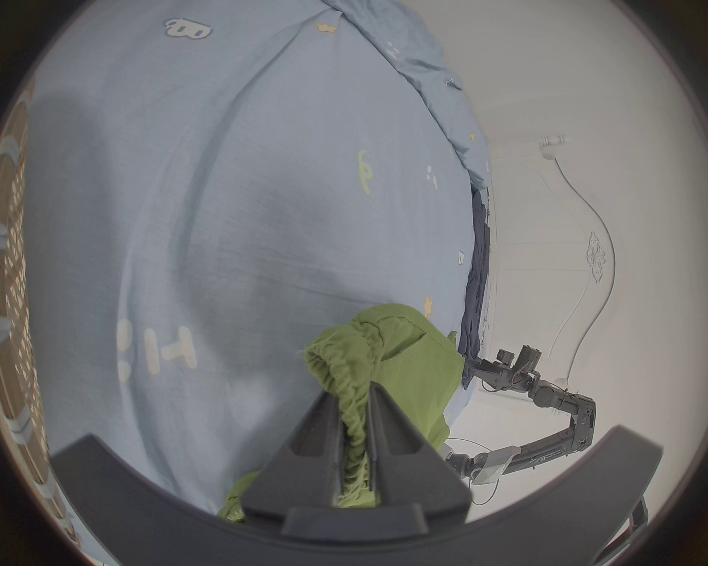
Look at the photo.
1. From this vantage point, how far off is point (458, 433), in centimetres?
About 62 cm
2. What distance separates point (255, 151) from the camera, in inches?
About 4 in
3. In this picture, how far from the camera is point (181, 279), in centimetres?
About 8 cm
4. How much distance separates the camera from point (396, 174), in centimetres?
About 23 cm
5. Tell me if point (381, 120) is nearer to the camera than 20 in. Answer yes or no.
Yes
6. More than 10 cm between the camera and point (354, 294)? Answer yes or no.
Yes
